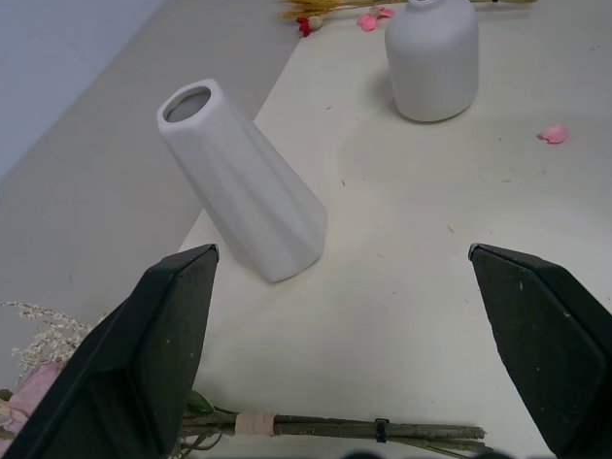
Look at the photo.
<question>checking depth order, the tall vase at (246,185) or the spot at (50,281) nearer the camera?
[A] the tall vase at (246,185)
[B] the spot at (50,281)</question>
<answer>[A]</answer>
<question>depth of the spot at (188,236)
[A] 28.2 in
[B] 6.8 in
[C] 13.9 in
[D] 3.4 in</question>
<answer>[C]</answer>
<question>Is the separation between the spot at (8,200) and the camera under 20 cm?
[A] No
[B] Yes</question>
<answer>[A]</answer>
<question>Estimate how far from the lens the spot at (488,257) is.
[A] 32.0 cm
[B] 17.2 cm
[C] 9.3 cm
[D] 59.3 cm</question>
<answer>[C]</answer>
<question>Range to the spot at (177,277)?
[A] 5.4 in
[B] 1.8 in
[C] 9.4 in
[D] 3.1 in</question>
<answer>[D]</answer>
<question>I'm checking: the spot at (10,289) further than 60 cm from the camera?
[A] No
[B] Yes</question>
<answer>[A]</answer>
